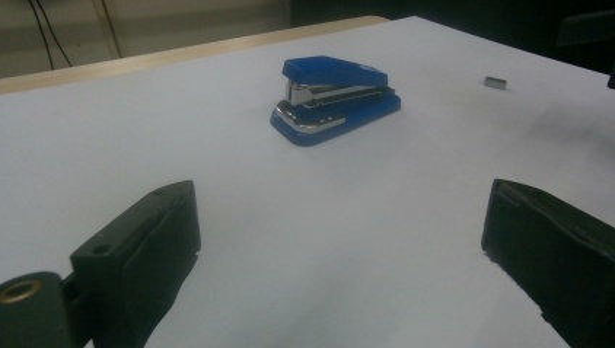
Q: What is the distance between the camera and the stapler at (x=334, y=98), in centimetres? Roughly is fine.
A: It's about 28 cm away.
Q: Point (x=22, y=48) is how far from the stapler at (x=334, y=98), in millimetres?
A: Just about 1305 mm.
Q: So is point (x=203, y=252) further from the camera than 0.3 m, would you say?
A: No.
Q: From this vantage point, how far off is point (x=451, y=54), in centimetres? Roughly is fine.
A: 47 cm or so.
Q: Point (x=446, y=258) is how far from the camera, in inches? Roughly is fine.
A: It's about 8 in away.
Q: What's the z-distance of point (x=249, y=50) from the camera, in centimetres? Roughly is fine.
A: Looks like 42 cm.
